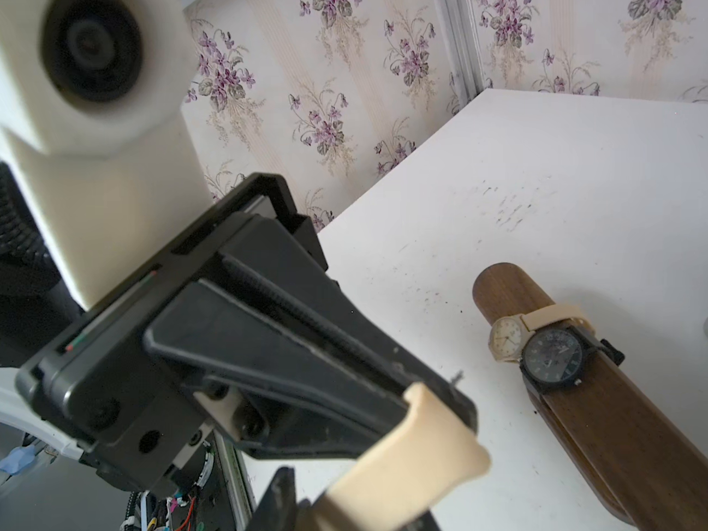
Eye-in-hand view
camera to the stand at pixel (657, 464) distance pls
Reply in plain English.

The stand at pixel (657, 464) sits about 21.1 cm away.

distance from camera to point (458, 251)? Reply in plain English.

Approximately 50.5 cm.

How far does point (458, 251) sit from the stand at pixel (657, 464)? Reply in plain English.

Roughly 31.9 cm.

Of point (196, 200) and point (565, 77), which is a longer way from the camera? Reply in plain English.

Farther: point (565, 77)

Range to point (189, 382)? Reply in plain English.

9.8 cm.

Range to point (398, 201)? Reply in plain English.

64.0 cm.

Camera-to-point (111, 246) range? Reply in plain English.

It's about 9.9 cm away.

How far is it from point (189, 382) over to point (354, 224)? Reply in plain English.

Straight line: 56.8 cm.

